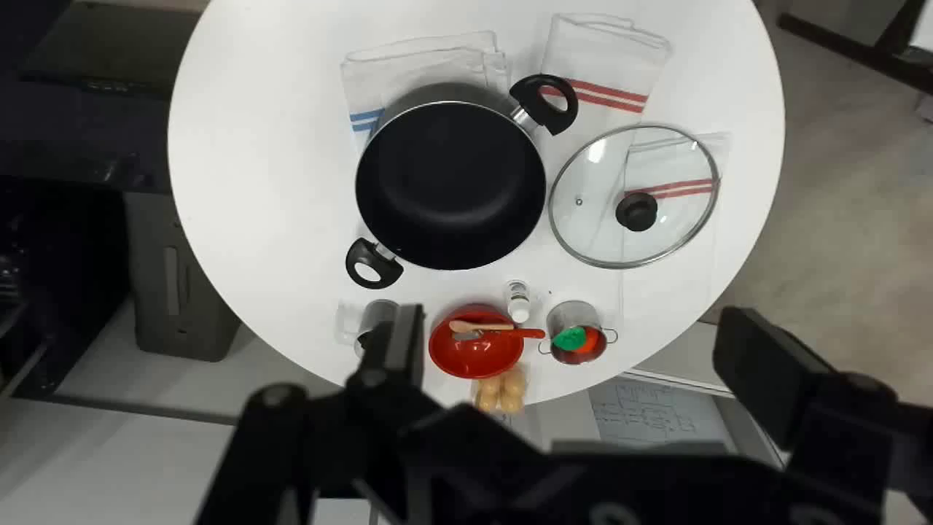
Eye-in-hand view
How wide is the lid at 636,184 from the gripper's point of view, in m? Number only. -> 0.25
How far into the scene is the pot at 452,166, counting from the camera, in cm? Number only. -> 78
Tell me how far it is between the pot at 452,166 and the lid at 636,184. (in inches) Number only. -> 11
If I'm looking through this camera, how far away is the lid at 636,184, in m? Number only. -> 0.79
